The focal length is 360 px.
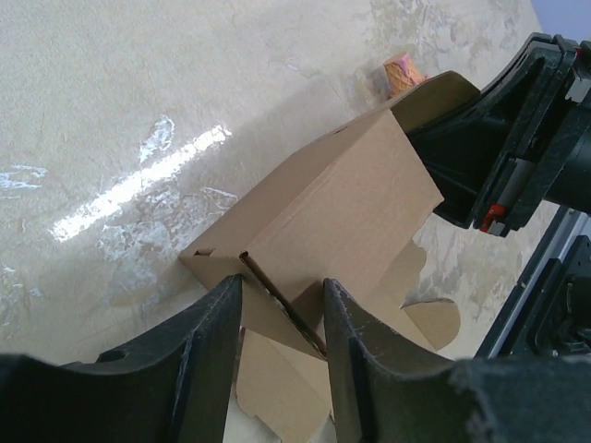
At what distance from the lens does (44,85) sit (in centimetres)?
18.9

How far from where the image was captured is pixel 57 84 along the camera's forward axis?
0.192 meters

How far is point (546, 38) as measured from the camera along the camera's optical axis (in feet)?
0.606

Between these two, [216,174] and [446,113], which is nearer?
[446,113]

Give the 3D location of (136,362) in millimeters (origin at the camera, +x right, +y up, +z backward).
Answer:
(-31, -26, -66)

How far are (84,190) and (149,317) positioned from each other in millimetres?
79

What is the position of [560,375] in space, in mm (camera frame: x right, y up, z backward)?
(24, -14, -33)

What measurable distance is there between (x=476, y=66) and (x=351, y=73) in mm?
191

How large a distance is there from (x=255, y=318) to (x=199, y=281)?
6.3 centimetres

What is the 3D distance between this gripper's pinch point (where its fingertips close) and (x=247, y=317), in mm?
49

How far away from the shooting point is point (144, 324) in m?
0.205

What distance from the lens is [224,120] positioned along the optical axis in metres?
0.241

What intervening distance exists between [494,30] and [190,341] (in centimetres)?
50.8

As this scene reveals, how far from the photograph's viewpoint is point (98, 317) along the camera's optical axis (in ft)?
0.634

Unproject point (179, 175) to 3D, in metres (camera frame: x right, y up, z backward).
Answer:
(-0.075, 0.030, -0.222)

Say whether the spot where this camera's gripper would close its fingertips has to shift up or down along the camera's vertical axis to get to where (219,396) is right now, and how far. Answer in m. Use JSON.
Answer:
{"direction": "down", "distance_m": 0.025}

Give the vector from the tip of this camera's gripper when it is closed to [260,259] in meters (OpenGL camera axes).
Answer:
(-0.007, 0.011, 0.013)

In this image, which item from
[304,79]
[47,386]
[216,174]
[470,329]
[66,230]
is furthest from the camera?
[470,329]

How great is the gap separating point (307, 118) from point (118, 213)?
15.1 centimetres

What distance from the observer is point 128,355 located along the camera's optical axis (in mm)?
71

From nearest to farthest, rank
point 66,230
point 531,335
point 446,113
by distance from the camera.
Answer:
point 66,230
point 446,113
point 531,335

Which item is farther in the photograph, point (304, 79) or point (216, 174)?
point (304, 79)

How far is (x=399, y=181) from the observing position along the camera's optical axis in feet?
0.574

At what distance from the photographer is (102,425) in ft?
0.155

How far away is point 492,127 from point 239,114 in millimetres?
157

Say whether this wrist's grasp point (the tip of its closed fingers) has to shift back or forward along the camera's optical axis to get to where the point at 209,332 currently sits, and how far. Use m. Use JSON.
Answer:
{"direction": "back", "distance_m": 0.059}
